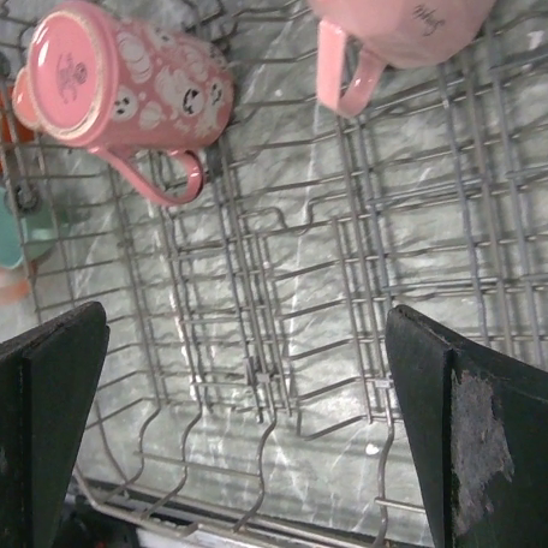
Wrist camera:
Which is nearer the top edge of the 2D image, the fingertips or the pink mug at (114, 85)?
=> The pink mug at (114, 85).
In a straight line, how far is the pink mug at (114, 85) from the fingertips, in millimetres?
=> 186 mm.
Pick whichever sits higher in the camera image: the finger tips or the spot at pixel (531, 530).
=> The finger tips.
